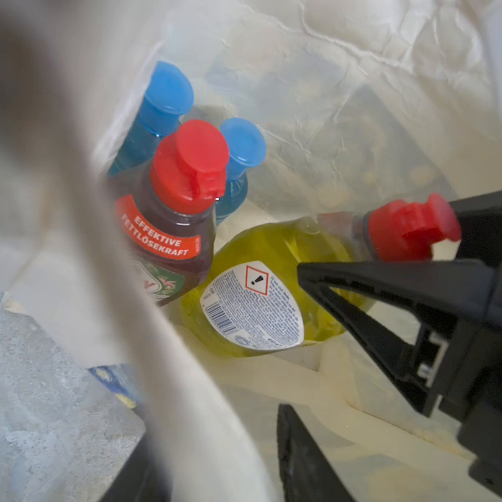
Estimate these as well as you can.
With +z pointing forward from the camera, does the red cap at (190, 167) have the greater z coordinate compared with the yellow-green dish soap bottle at (267, 261)?
(a) no
(b) yes
Answer:
(a) no
Of the yellow-green dish soap bottle at (267, 261) and the red cap at (190, 167), is the yellow-green dish soap bottle at (267, 261) the one that isn't nearer the camera?
(a) yes
(b) no
Answer:
(a) yes
If a card slides sideways across the lens and the red cap at (190, 167) is still visible after the yellow-green dish soap bottle at (267, 261) is hidden, which side did the card come from, left or right?
(a) left
(b) right
Answer:
(b) right
Sorting the red cap at (190, 167) and the yellow-green dish soap bottle at (267, 261) by pixel row counted from the top, smallest first, which ends up first in the list: the yellow-green dish soap bottle at (267, 261) or the red cap at (190, 167)?
(a) the yellow-green dish soap bottle
(b) the red cap
Answer:
(b) the red cap
If the arm is centered on the red cap at (190, 167) and needs to be centered on the yellow-green dish soap bottle at (267, 261), does it move left or right in the camera view?
(a) left
(b) right
Answer:
(b) right
If a waterline drawn on the image rose steadily from its bottom edge, which of the yellow-green dish soap bottle at (267, 261) or the red cap at (190, 167) would it reach first?
(a) the red cap
(b) the yellow-green dish soap bottle
Answer:
(b) the yellow-green dish soap bottle
